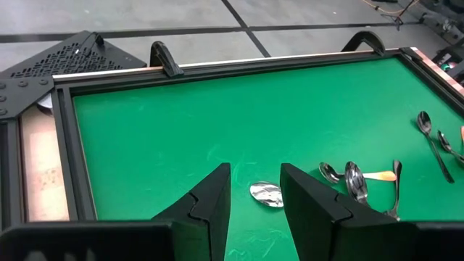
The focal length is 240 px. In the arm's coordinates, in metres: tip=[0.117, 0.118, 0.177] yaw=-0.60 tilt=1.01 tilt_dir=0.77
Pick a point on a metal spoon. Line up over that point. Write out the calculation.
Metal spoon: pixel (357, 185)
Spot straight below the gripper: (194, 248)
Offset right in the image ≈ 0.229 m
Offset up in the image ≈ 0.092 m
Image right, in the arm's axes = (cos(yaw), sin(yaw)) = (cos(-0.60), sin(-0.60)) = (0.825, -0.565)
Image up, in the arm's axes = (-sin(yaw), cos(yaw)) = (0.565, 0.825)
Move = offset right × image right + offset up × image up = 0.229 × (0.825, -0.565) + 0.092 × (0.565, 0.825) = (0.241, -0.053) m
Target = tip + move = (0.117, 0.118) + (0.241, -0.053) = (0.358, 0.065) m
Length of the move = √(0.241² + (-0.053)²) = 0.247 m
Already lined up (within 0.02 m)? 0.247 ≥ 0.02, so no
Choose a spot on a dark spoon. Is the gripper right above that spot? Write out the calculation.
Dark spoon: pixel (396, 167)
Spot straight below the gripper: (194, 248)
Offset right in the image ≈ 0.351 m
Offset up in the image ≈ 0.149 m
Image right, in the arm's axes = (cos(yaw), sin(yaw)) = (cos(-0.60), sin(-0.60)) = (0.825, -0.565)
Image up, in the arm's axes = (-sin(yaw), cos(yaw)) = (0.565, 0.825)
Move = offset right × image right + offset up × image up = 0.351 × (0.825, -0.565) + 0.149 × (0.565, 0.825) = (0.374, -0.075) m
Target = tip + move = (0.117, 0.118) + (0.374, -0.075) = (0.491, 0.043) m
Length of the move = √(0.374² + (-0.075)²) = 0.381 m
Lined up (within 0.02 m)? 0.381 ≥ 0.02, so no
